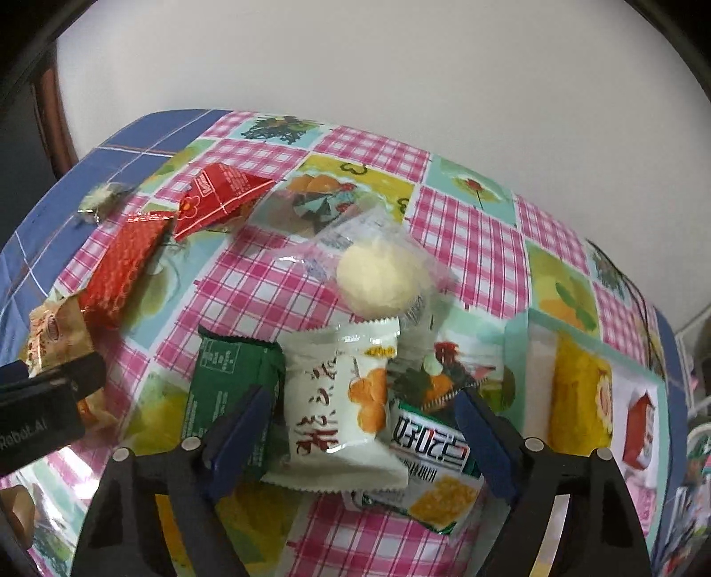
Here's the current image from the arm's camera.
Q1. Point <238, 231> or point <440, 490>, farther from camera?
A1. The farther one is point <238, 231>.

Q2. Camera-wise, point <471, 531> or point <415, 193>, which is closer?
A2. The closer one is point <471, 531>.

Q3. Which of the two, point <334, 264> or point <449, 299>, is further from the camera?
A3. Point <449, 299>, by depth.

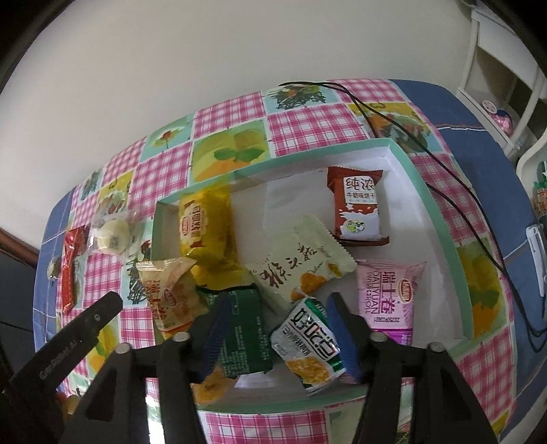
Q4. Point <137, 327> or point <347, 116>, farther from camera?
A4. The farther one is point <347, 116>.

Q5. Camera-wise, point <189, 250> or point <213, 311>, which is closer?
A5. The closer one is point <213, 311>.

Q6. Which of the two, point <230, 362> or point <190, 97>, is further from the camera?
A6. Point <190, 97>, by depth.

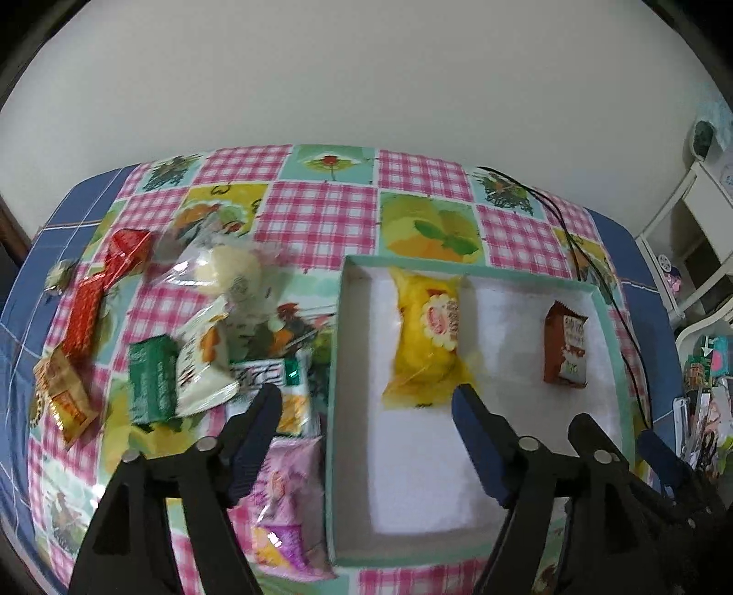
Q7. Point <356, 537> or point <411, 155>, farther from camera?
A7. The farther one is point <411, 155>.

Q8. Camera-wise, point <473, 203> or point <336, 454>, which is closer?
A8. The closer one is point <336, 454>.

